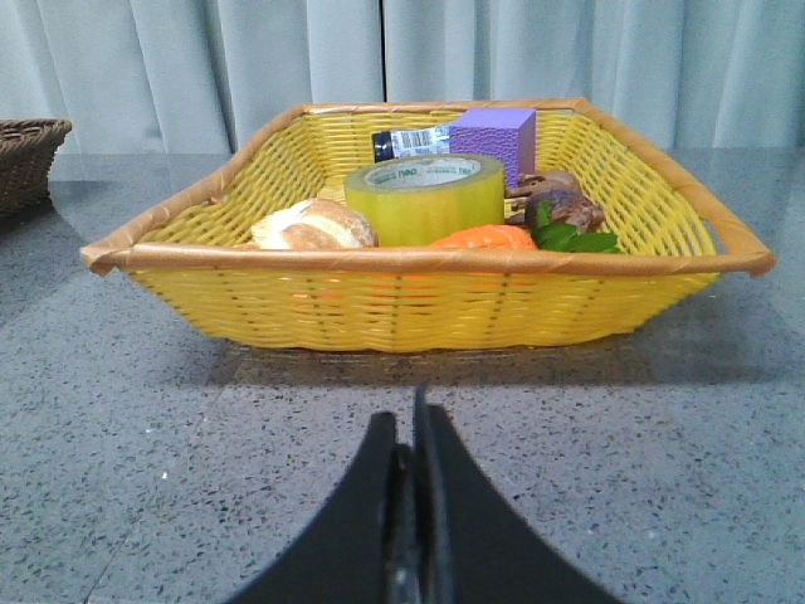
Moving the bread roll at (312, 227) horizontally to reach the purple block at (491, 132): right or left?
right

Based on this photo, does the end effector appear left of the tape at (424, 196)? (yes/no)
yes

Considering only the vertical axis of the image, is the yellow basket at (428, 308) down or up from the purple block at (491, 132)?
down

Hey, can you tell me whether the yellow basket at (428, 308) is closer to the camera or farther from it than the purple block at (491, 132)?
closer

